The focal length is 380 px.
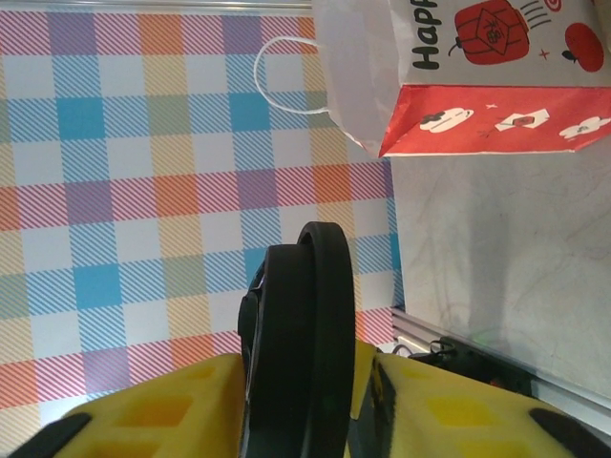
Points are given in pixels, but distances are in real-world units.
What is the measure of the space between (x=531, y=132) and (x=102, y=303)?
0.800 metres

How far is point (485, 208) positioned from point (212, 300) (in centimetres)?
57.0

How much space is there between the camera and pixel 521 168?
47.7 centimetres

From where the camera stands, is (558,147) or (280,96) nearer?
(558,147)

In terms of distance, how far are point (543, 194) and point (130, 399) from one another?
0.504 m

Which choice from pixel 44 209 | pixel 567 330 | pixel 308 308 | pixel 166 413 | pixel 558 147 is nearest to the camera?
pixel 166 413

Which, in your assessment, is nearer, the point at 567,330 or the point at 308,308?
the point at 308,308

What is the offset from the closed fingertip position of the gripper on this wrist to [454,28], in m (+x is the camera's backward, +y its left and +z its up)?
(-0.150, -0.099, 0.167)

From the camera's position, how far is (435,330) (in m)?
0.720

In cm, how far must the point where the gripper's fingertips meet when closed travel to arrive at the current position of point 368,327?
84.2

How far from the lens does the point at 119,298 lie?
78.4 cm

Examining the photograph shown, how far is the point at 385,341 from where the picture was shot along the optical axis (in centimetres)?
90.4

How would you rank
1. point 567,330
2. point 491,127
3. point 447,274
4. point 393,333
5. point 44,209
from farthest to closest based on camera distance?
point 393,333 > point 44,209 > point 447,274 > point 567,330 > point 491,127

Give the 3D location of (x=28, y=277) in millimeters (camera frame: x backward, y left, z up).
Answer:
(-750, 551, -95)

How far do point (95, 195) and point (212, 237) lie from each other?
0.254 meters

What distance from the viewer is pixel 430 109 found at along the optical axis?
278 mm

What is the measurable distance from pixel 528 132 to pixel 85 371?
0.870 m

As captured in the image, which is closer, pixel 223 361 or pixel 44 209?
pixel 223 361

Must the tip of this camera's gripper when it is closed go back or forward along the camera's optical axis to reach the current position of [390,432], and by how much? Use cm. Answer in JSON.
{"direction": "back", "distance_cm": 1.8}

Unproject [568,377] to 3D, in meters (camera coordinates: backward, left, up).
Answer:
(-0.440, -0.317, -0.174)

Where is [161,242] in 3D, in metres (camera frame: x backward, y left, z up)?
(-0.802, 0.298, -0.027)

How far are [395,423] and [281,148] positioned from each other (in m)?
0.820

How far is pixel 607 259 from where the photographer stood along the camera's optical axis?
0.380 meters

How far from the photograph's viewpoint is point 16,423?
744 millimetres

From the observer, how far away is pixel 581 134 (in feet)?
1.137

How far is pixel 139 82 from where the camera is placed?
2.618 ft

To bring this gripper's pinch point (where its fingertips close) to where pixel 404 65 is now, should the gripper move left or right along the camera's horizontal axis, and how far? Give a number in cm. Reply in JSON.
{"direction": "right", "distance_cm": 6.4}
